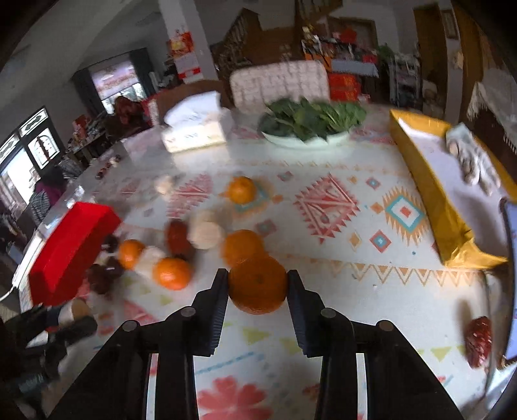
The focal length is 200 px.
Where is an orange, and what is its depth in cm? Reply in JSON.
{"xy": [257, 283], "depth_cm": 10.5}
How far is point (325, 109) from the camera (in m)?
0.25
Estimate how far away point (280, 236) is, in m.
0.18
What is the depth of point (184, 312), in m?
0.07
